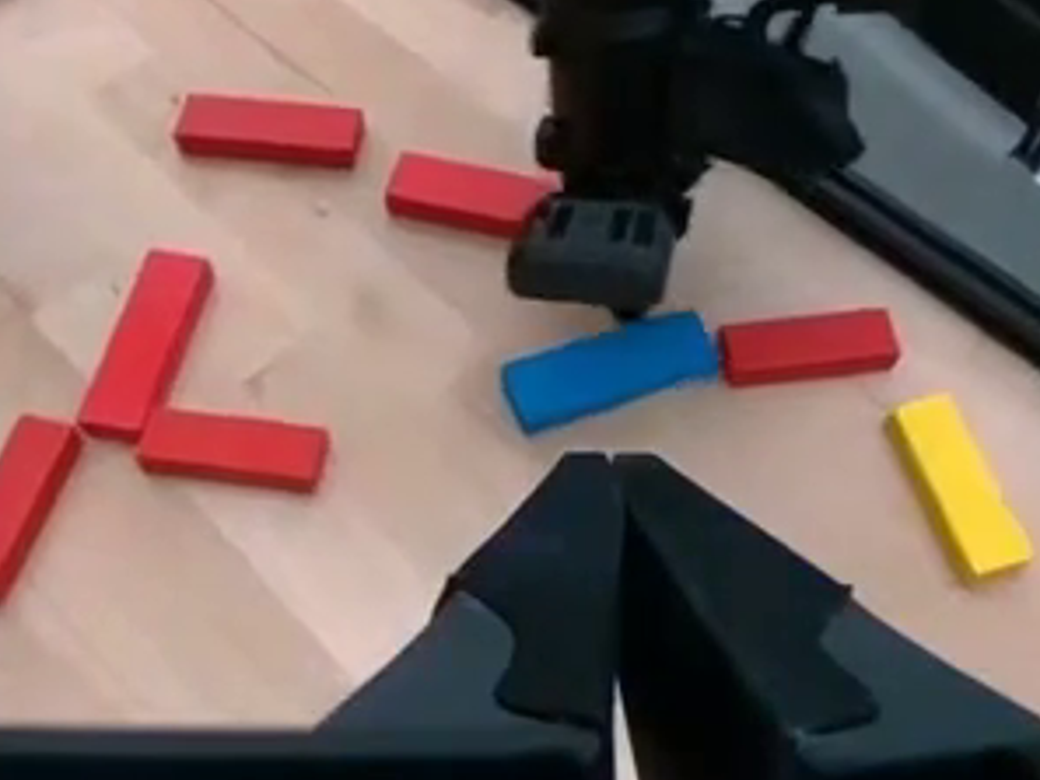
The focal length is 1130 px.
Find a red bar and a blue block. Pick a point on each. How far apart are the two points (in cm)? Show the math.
Red bar: pixel (201, 445), depth ≈ 46.3 cm
Blue block: pixel (583, 379), depth ≈ 48.0 cm
Difference across the image ≈ 15.9 cm
Depth difference = 48.0 − 46.3 = 1.7 cm
Total distance = √(difference across the image² + depth difference²) = √(15.9² + 1.7²) = 16.0 cm
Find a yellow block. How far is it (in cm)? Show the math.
Position in the image: (947, 466)
Opposite edges: (916, 403), (1002, 571)
Apparent size = √((1002 − 916)² + (571 − 403)²) = 189 px
Physical size ≈ 7.3 cm
Depth = focal length × physical size / apparent size = 1130 × 7.3 / 189 = 43.6 cm
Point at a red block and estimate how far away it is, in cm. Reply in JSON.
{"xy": [22, 487], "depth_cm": 45.3}
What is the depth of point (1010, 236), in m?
1.56
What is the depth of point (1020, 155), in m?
1.63
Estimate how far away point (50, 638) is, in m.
0.43
